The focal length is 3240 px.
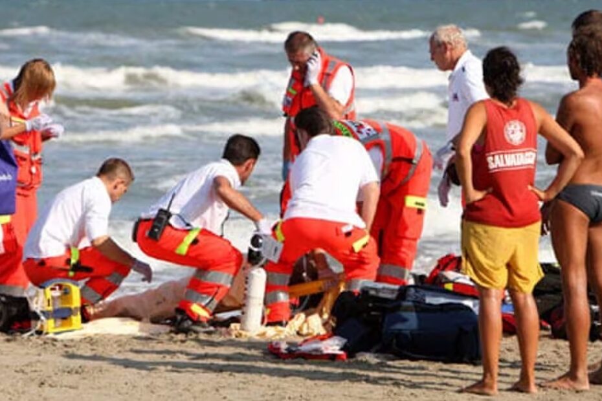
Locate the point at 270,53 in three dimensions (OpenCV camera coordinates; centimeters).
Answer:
(-74, -353, 7756)

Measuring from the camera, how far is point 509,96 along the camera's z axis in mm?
14516

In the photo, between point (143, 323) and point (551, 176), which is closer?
point (143, 323)

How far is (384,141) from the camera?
20141 millimetres

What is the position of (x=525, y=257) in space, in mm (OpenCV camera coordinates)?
(1014, 259, 14641)

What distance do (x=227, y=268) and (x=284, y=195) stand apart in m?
1.63

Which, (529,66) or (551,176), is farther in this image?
(529,66)

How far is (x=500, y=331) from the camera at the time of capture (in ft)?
47.9

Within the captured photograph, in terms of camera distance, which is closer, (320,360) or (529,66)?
(320,360)

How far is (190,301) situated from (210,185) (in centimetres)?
70

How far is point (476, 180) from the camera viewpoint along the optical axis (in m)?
14.6

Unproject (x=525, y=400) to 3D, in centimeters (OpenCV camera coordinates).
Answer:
(103, 92, 1484)

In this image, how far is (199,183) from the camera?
19.5 m

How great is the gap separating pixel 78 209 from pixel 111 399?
4544mm

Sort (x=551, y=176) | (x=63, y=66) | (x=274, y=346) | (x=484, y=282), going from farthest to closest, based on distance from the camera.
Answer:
(x=63, y=66), (x=551, y=176), (x=274, y=346), (x=484, y=282)

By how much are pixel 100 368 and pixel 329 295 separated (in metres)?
3.55

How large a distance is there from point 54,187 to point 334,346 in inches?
614

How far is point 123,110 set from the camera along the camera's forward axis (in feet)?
168

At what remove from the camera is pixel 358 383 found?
51.8 feet

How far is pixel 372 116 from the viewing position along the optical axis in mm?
53250

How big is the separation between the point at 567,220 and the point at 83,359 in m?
3.28

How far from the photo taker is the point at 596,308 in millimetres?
18781

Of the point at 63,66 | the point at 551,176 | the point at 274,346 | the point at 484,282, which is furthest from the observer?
the point at 63,66
